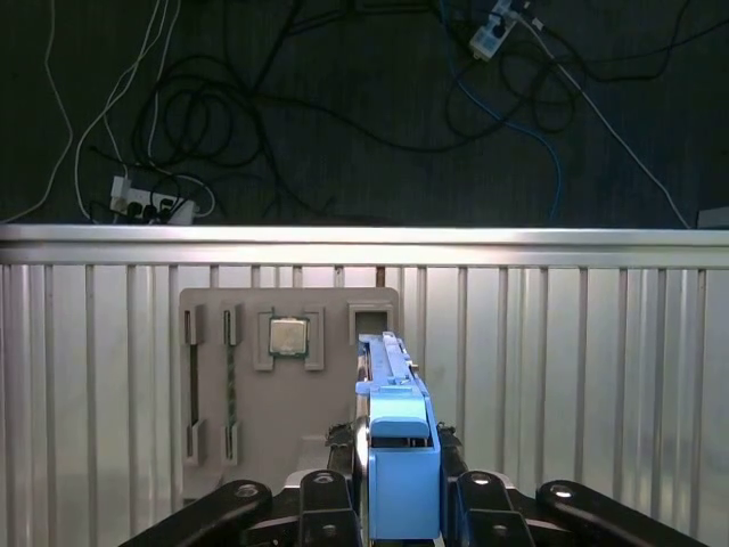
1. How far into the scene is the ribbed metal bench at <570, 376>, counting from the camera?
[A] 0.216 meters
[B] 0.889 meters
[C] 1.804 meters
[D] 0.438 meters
D
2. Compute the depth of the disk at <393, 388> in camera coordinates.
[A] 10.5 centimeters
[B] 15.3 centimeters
B
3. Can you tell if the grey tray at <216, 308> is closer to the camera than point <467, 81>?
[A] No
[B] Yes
B
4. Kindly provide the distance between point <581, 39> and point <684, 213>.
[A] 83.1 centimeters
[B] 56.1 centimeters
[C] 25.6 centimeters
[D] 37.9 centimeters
B
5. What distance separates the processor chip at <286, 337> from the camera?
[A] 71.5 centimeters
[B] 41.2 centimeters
B
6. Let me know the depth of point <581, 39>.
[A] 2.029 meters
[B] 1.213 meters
B
